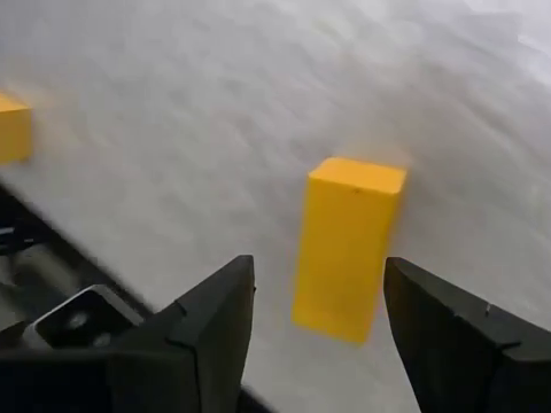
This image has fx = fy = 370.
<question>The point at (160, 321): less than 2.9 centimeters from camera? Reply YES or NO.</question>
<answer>NO.</answer>
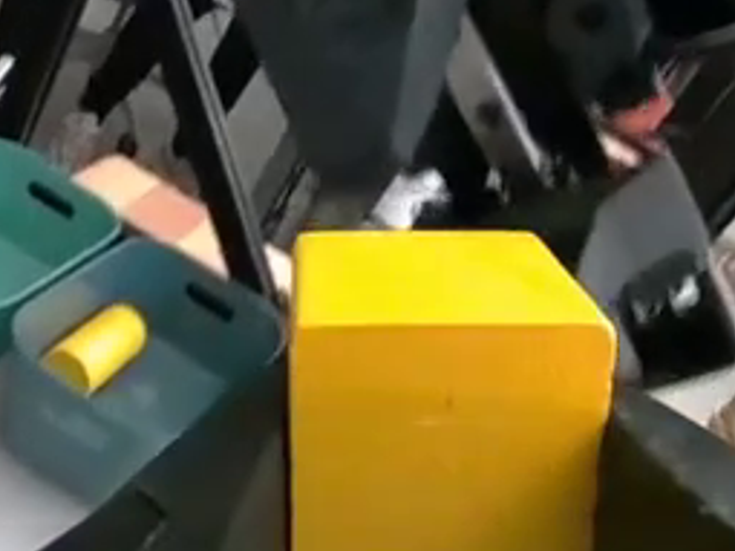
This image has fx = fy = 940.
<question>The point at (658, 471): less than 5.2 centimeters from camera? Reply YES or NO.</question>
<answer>NO.</answer>
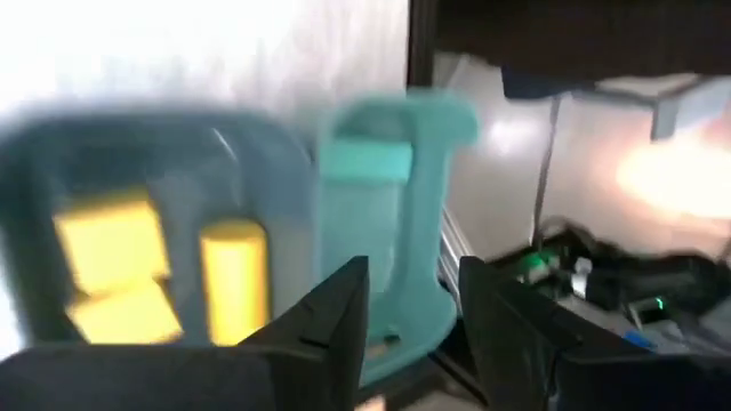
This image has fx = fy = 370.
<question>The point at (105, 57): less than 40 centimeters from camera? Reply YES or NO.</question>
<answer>YES.</answer>
